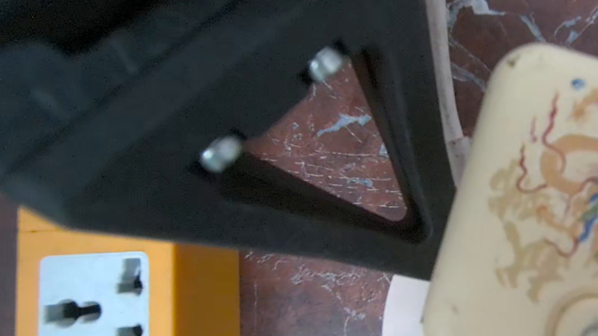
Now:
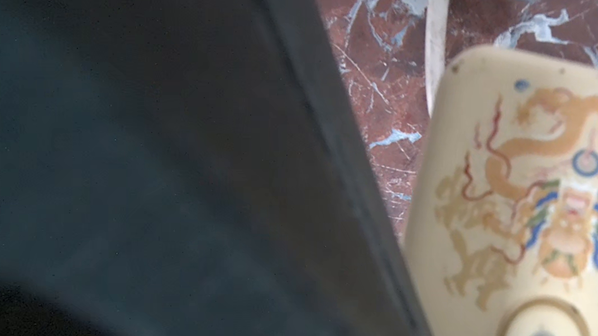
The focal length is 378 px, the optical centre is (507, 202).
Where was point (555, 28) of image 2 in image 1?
[491, 1]
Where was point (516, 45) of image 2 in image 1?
[458, 21]
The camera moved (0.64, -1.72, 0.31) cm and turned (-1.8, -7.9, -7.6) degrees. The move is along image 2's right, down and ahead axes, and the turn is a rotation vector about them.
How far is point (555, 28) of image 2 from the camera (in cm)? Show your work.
In image 1: (491, 1)
Lens distortion: small, but non-square pixels can throw off triangulation
Estimated depth ≈ 15.0 cm
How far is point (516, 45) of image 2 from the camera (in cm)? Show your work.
In image 1: (458, 21)
Lens distortion: small, but non-square pixels can throw off triangulation
Estimated depth ≈ 15.2 cm
